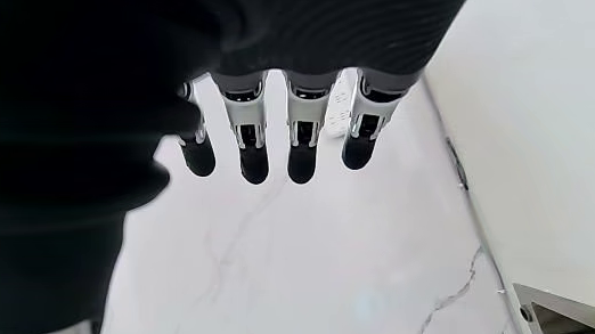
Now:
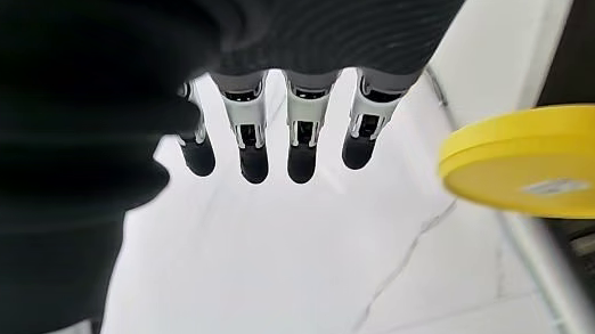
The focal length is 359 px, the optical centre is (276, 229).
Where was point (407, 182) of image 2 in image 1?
[423, 260]
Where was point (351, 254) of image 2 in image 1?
[369, 323]
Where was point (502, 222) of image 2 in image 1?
[509, 308]
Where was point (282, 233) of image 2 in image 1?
[300, 295]
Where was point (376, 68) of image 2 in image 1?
on the gripper
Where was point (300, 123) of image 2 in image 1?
on the gripper
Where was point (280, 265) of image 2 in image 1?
[300, 326]
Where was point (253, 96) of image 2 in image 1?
on the gripper
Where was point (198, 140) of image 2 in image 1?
on the gripper
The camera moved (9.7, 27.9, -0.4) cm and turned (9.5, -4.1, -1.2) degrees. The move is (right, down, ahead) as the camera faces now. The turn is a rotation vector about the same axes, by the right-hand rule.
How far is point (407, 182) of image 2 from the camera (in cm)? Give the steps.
Same point in image 1: (423, 260)
Lens distortion: small
Corrected for the turn = (423, 260) rotated by (-9.5, 4.1, 1.2) degrees = (458, 327)
Disparity in y = 327 - 182 = 145 px
Pixels from centre = 327 - 229 = 98 px
Depth = (focal length * move down - pixels from centre * move ahead) / disparity = (359 * 27.9 - 98 * (-0.4)) / 145 = (10016.1 - (-39.2)) / 145 = 10055.3 / 145 = 69.3 cm
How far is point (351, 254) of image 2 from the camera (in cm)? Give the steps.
Same point in image 1: (369, 323)
Lens distortion: small
Corrected for the turn = (369, 323) rotated by (-9.5, 4.1, 1.2) degrees = (401, 396)
Disparity in y = 396 - 254 = 142 px
Pixels from centre = 396 - 229 = 167 px
Depth = (focal length * move down - pixels from centre * move ahead) / disparity = (359 * 27.9 - 167 * (-0.4)) / 142 = (10016.1 - (-66.8)) / 142 = 10082.9 / 142 = 71.0 cm
